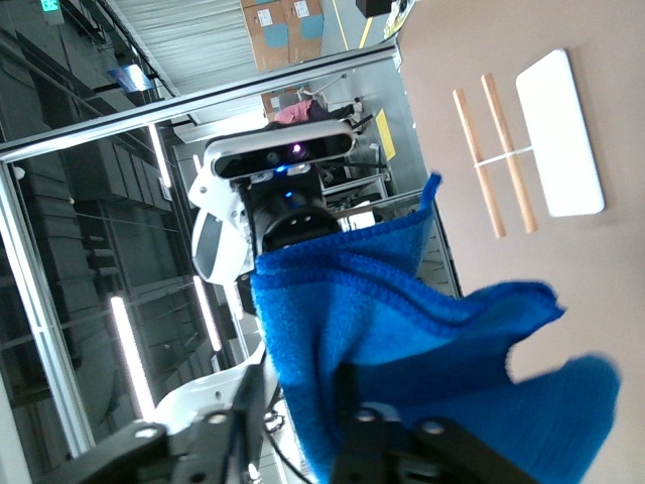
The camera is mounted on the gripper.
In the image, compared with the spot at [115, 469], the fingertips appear higher.
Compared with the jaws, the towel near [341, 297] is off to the right.
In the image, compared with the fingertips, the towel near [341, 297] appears higher.
